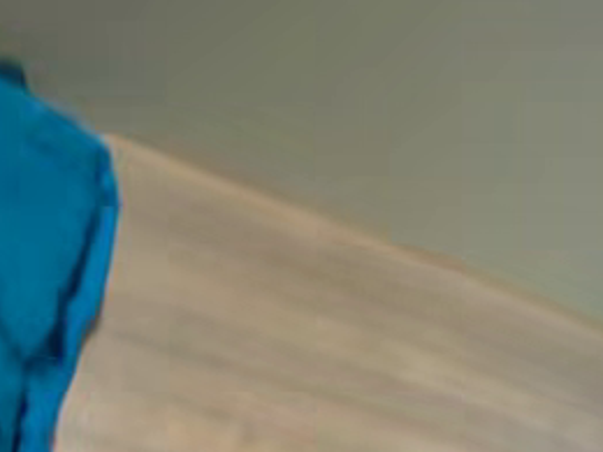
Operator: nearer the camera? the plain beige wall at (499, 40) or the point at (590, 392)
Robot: plain beige wall at (499, 40)
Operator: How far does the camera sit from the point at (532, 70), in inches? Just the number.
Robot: 25.7
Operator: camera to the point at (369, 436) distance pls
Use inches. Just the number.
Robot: 23.8
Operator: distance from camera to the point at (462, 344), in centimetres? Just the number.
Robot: 73.1
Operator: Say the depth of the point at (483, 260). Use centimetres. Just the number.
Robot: 80.3
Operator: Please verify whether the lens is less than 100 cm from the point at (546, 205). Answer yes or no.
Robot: yes
